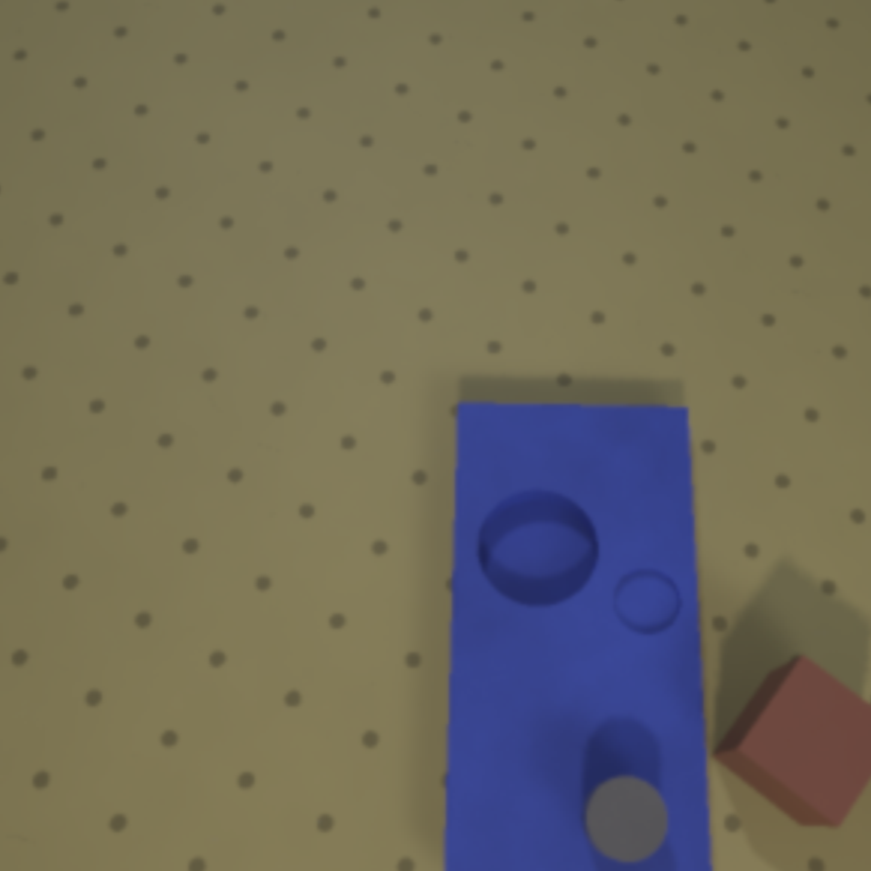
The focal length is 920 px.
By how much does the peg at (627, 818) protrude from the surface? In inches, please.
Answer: About 0.7 inches.
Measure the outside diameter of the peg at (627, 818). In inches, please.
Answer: About 0.9 inches.
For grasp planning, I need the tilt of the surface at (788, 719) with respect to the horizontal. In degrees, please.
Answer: About 0°.
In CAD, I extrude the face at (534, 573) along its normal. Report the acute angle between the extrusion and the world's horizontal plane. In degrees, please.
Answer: About 90°.
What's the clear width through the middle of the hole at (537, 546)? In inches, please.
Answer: About 1.6 inches.
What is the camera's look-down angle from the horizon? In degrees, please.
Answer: About 67°.
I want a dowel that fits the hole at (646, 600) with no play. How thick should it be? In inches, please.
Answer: About 0.9 inches.
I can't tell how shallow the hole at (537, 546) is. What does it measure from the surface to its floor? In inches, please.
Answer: About 0.4 inches.
